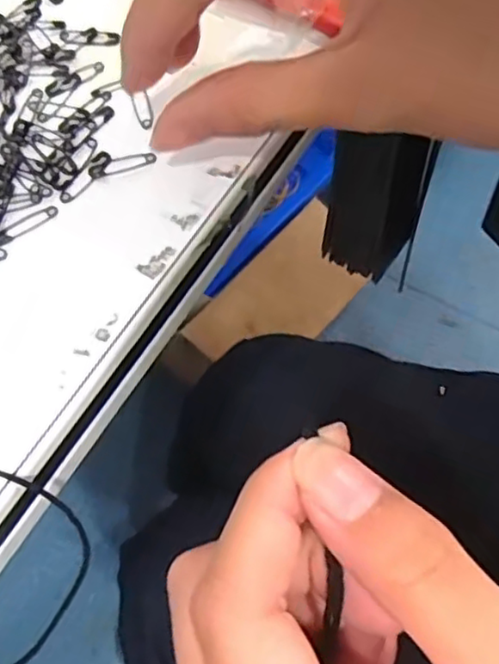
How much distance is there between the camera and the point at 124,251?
17.6cm

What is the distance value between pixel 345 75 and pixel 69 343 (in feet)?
0.297

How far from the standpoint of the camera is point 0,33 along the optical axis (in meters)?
0.209

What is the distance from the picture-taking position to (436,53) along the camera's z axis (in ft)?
0.431

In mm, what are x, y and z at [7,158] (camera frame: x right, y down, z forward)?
(-68, -49, 189)

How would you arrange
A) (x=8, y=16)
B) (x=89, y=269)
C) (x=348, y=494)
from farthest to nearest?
1. (x=8, y=16)
2. (x=89, y=269)
3. (x=348, y=494)

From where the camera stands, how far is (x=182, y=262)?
0.176m

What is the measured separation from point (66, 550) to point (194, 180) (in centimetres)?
80.9

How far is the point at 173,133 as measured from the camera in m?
0.166

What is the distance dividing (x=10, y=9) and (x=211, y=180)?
0.309 feet

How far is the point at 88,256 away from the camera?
0.176 m

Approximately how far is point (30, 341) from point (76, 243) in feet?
0.097

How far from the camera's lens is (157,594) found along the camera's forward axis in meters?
0.427

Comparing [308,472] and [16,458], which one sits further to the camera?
[16,458]

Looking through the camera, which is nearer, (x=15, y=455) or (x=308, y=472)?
(x=308, y=472)

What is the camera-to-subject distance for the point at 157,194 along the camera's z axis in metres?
0.182

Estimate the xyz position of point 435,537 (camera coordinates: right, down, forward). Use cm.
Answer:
(3.4, 3.7, 11.7)

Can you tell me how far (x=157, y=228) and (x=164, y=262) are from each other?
11 millimetres

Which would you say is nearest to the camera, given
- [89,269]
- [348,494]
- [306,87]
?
[348,494]

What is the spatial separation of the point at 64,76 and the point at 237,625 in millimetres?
165

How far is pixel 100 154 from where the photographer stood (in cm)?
18.8

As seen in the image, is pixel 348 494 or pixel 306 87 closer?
pixel 348 494

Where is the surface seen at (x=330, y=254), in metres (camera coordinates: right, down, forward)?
(0.037, -0.035, 0.300)
